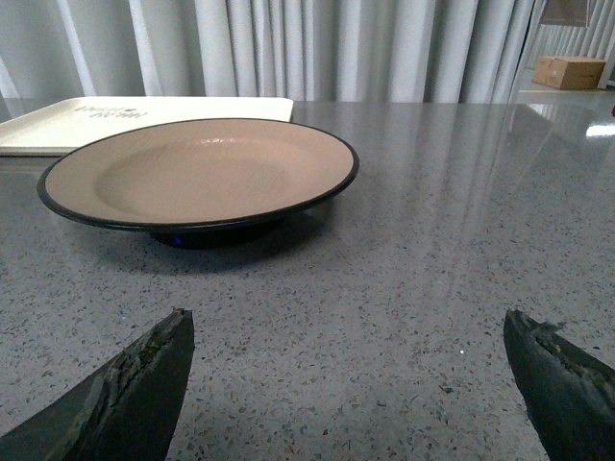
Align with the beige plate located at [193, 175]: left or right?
left
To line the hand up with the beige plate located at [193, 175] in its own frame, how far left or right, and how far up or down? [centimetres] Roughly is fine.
left: 11 cm; down: 5 cm
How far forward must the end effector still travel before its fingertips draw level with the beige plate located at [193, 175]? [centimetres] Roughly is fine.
around 24 cm
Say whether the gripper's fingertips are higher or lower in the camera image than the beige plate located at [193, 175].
lower
